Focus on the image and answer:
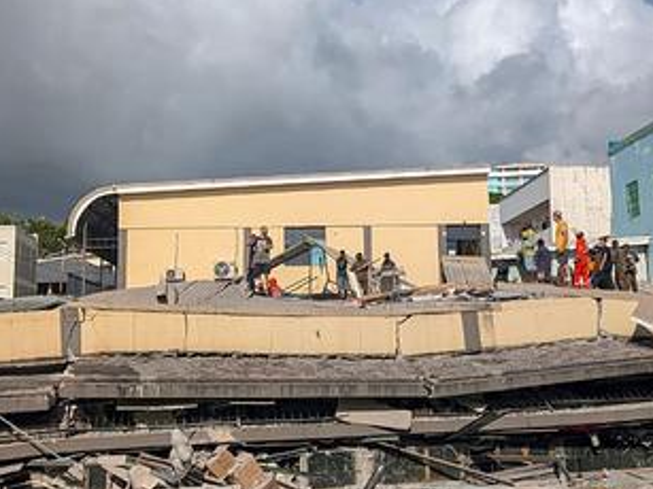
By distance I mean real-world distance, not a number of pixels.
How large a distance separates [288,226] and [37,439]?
15.1 meters

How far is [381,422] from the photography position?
12180 mm

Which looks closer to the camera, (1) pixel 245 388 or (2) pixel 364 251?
(1) pixel 245 388

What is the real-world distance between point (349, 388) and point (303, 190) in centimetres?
1438

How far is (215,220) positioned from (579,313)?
14.4 m

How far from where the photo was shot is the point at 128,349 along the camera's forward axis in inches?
516

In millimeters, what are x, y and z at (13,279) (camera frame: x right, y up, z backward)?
(-15453, -1743, -42437)

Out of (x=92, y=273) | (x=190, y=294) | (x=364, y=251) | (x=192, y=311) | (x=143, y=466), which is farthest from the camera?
(x=92, y=273)

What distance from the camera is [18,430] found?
448 inches

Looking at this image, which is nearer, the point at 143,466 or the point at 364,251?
the point at 143,466

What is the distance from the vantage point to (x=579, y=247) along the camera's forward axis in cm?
1949

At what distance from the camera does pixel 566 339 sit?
14.1m

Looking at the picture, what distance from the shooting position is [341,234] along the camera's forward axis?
2580cm

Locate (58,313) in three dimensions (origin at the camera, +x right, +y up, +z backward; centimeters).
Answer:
(-402, -104, -1284)

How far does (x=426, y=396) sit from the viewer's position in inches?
479

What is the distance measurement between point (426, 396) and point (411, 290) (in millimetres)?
6131

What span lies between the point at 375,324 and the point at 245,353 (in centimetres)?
217

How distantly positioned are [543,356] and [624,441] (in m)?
1.74

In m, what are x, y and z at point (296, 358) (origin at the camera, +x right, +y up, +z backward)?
(-0.47, -1.84, -13.65)

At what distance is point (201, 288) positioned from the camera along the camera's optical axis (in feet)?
69.8

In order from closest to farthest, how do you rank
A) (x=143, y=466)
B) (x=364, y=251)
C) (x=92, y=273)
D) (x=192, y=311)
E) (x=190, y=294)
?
1. (x=143, y=466)
2. (x=192, y=311)
3. (x=190, y=294)
4. (x=364, y=251)
5. (x=92, y=273)

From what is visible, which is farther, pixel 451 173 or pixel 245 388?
pixel 451 173

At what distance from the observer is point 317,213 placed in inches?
1024
